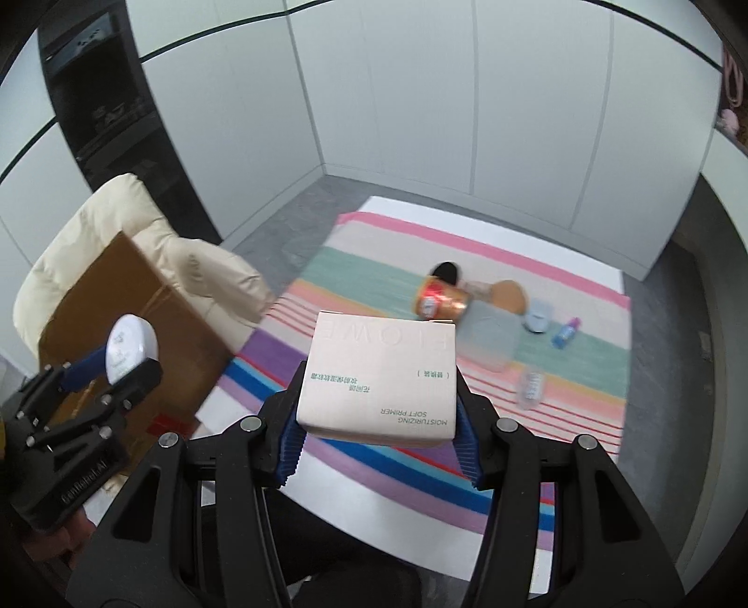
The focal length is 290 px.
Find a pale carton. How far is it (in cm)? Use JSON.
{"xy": [381, 379], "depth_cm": 9.0}
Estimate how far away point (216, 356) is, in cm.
37.6
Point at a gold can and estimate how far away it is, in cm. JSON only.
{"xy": [439, 299], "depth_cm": 35.3}
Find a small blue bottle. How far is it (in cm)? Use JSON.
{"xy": [566, 332], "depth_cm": 33.1}
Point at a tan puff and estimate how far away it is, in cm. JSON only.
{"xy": [509, 294], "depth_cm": 38.4}
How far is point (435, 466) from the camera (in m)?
0.28
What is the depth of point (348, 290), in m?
0.45
